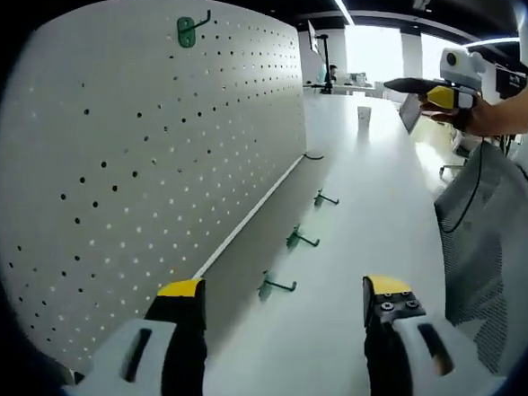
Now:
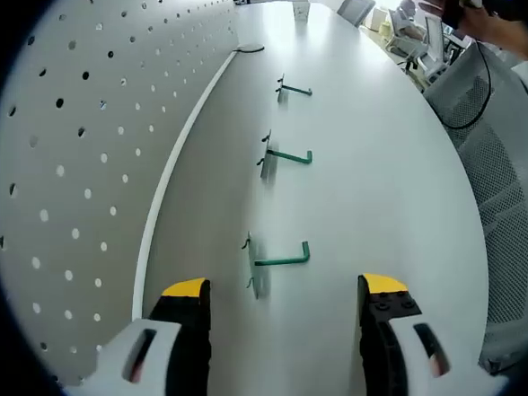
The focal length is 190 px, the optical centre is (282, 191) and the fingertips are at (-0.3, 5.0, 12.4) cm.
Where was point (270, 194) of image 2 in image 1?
[288, 256]
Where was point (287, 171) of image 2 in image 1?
[302, 248]
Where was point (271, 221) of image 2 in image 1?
[282, 270]
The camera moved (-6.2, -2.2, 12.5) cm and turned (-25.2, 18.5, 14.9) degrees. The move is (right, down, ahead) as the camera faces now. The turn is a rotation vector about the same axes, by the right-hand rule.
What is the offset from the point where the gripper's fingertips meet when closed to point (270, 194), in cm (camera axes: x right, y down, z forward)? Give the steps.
In image 1: (288, 256)
Lens distortion: small
Without the rotation = (288, 256) rotated by (25.2, -18.5, -14.9) degrees = (232, 175)
Shift in x = 232 - 270 = -38 px
Pixels from centre = 232 - 282 = -50 px
Depth = (focal length · move right - pixels from centre · move ahead) / shift = (190 · (-6.2) - (-50) · 12.5) / (-38) = (-1178 - (-625)) / (-38) = -553 / (-38) = 14.6 cm
Right of the camera = (x - centre x) · depth / focal length = (270 - 282) · 14.6 / 190 = -0.9 cm
Down from the camera = (y - centre y) · depth / focal length = (194 - 191) · 14.6 / 190 = 0.2 cm
From the fingertips = (right, down, depth) - fingertips = (-0.9, 0.2, 14.6) - (-0.3, 5.0, 12.4) = (-0.6, -4.8, 2.2) cm
Between the fingers? no
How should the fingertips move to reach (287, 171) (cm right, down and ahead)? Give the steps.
In image 1: (302, 248)
Lens distortion: small
Without the rotation = (302, 248) rotated by (25.2, -18.5, -14.9) degrees = (243, 164)
Shift in x = 243 - 287 = -44 px
Pixels from centre = 243 - 282 = -39 px
Depth = (focal length · move right - pixels from centre · move ahead) / shift = (190 · (-6.2) - (-39) · 12.5) / (-44) = (-1178 - (-487.5)) / (-44) = -690.5 / (-44) = 15.7 cm
Right of the camera = (x - centre x) · depth / focal length = (287 - 282) · 15.7 / 190 = 0.4 cm
Down from the camera = (y - centre y) · depth / focal length = (171 - 191) · 15.7 / 190 = -1.7 cm
From the fingertips = (right, down, depth) - fingertips = (0.4, -1.7, 15.7) - (-0.3, 5.0, 12.4) = (0.7, -6.7, 3.3) cm
Between the fingers? no
